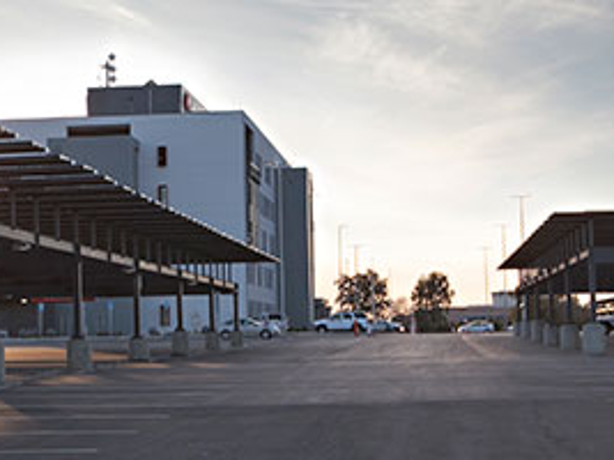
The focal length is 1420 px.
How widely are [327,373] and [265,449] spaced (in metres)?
17.6

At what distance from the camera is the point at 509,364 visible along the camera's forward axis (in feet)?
121

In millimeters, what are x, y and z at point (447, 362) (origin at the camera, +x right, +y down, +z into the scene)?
(3803, 3599, 39042)

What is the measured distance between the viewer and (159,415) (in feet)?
69.2

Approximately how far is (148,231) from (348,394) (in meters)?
19.7

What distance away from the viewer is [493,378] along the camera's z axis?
29.9 meters

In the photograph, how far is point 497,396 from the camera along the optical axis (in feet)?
78.2

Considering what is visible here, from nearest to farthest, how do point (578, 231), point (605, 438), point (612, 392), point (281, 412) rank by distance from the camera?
1. point (605, 438)
2. point (281, 412)
3. point (612, 392)
4. point (578, 231)

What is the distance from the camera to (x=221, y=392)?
87.8 feet

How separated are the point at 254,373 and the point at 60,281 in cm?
2232

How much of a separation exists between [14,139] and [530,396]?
9805 mm

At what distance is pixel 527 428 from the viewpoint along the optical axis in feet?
58.3

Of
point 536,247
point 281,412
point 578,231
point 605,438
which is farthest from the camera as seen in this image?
point 536,247

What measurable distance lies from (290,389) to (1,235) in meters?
7.91

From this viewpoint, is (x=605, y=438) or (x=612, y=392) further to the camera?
(x=612, y=392)

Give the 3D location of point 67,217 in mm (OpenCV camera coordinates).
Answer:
(-6541, -346, 38598)

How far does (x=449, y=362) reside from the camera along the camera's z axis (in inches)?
1536

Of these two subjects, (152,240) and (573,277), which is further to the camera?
(573,277)

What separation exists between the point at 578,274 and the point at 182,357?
22.3 m

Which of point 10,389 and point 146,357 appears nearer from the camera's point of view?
point 10,389

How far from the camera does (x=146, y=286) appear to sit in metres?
61.6

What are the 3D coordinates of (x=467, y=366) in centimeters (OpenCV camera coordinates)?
(401, 342, 3586)

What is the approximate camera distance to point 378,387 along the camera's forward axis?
88.8ft
